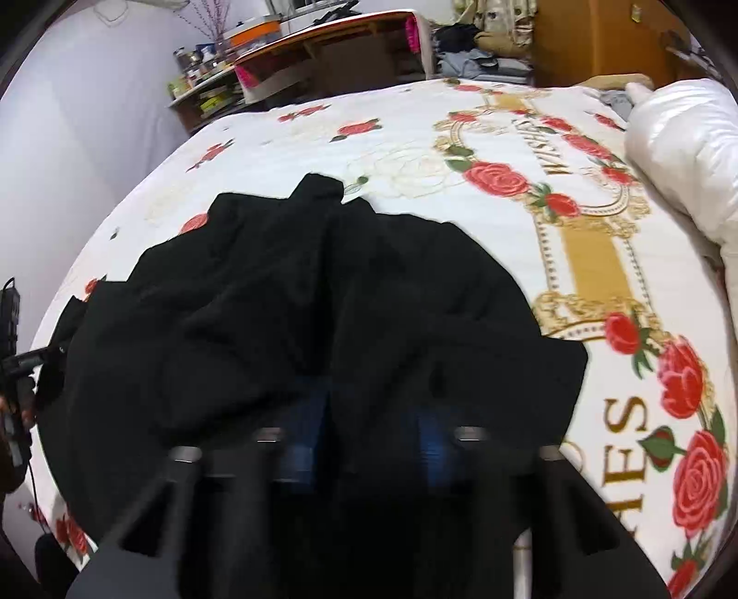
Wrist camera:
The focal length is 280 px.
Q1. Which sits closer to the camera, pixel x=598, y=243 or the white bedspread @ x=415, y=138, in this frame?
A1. It looks like pixel x=598, y=243 is nearer.

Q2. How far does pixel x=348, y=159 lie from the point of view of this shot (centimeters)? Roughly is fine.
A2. Its depth is about 44 cm.

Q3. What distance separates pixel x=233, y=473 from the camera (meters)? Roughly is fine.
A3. That's 0.05 m.

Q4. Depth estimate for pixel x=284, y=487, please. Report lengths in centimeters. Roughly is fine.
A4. About 6 cm from the camera.

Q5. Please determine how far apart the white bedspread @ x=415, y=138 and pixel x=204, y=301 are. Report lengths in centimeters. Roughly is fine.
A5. 44 cm

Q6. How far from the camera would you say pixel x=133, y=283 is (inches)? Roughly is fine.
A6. Looks like 12 in.

